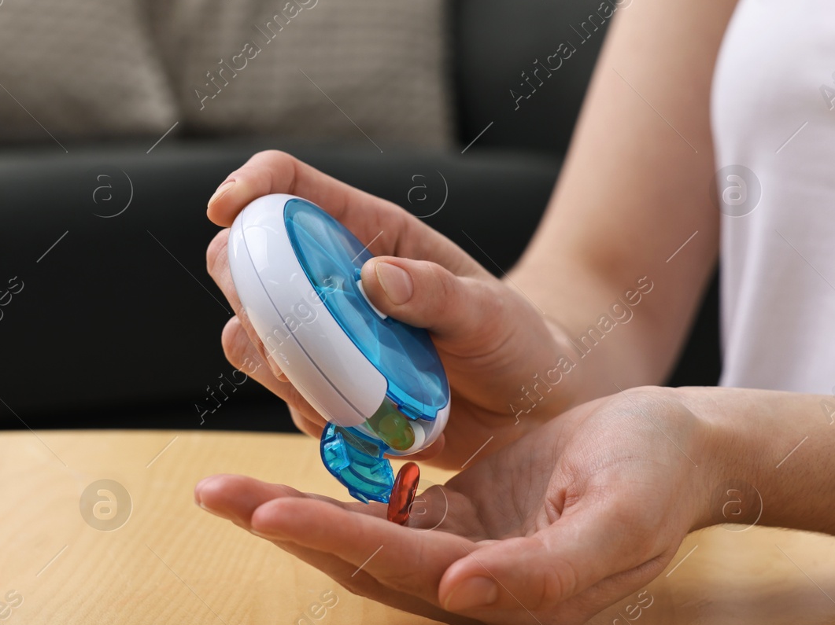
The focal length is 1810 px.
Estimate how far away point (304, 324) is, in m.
0.522
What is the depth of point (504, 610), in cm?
50.3
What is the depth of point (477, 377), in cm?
66.4
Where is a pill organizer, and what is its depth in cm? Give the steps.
Position in the image: (337, 340)
Edge pixels: (256, 200), (402, 454)
Span in the image = √((402 - 256)² + (454 - 200)²) = 293 px
Real span ≈ 8.8 cm
Depth = focal length · real span / span in the image = 1810 · 8.8 / 293 = 54.4 cm
